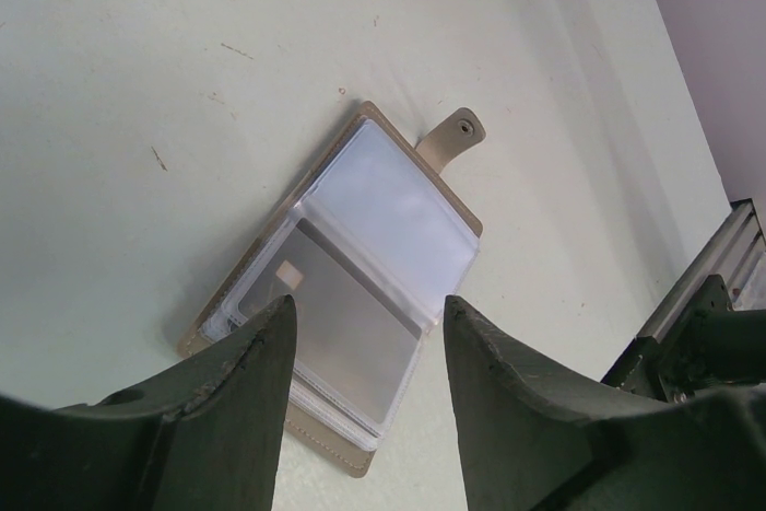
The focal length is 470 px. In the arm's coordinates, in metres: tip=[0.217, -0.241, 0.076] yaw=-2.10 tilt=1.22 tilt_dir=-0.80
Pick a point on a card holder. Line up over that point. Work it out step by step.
Card holder: at (363, 247)
Spot straight below the gripper: (275, 324)
Gap right in the picture ≈ 0.039 m
Gap up in the picture ≈ 0.038 m
Picture right, in the arm's axes = (cos(yaw), sin(yaw)) = (cos(-2.10), sin(-2.10)) = (-0.505, -0.863)
Picture up, in the arm's axes = (-sin(yaw), cos(yaw)) = (0.863, -0.505)
Move = gap right × picture right + gap up × picture up = 0.039 × (-0.505, -0.863) + 0.038 × (0.863, -0.505) = (0.013, -0.053) m
Target = tip + move = (0.217, -0.241) + (0.013, -0.053) = (0.230, -0.294) m
Length of the move = √(0.013² + (-0.053)²) = 0.055 m
Lined up before the move (within 0.02 m)? 0.055 ≥ 0.02, so no
